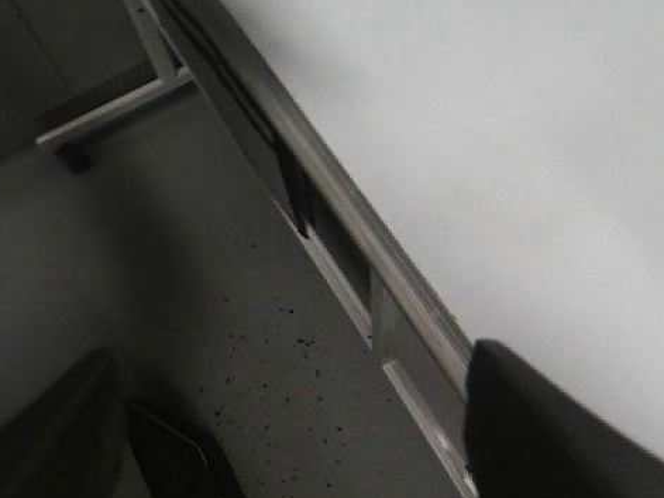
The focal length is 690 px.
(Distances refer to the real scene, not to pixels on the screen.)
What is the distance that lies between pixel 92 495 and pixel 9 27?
125.0 cm

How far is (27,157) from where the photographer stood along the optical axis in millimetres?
1380

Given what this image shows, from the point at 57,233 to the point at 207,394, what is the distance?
445 millimetres

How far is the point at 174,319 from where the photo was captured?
1218 mm

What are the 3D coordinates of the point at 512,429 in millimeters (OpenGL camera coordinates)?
(24, -24, -96)

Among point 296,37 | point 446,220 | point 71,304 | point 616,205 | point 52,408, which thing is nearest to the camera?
point 52,408

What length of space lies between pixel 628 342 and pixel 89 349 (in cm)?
109.0

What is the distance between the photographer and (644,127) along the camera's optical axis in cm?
24.8

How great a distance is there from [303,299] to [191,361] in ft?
0.721

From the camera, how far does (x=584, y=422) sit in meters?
0.089

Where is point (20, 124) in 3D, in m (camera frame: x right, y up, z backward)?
(-0.615, 0.244, -1.330)

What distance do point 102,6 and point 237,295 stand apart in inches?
22.47

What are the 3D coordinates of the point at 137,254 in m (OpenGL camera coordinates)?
(-0.363, -0.011, -1.275)

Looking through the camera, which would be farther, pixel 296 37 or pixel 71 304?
pixel 71 304

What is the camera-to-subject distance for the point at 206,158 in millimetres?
1345

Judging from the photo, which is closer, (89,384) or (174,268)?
(89,384)

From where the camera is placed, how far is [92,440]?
0.309 ft

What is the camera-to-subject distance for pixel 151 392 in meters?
1.159

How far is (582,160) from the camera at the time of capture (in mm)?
264

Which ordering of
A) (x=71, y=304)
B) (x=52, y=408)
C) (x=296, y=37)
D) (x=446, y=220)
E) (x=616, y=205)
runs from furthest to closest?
1. (x=71, y=304)
2. (x=296, y=37)
3. (x=446, y=220)
4. (x=616, y=205)
5. (x=52, y=408)

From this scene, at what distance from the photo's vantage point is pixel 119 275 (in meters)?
1.259

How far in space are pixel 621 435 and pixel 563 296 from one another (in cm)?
19.9

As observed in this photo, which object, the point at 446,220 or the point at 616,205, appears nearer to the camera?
the point at 616,205
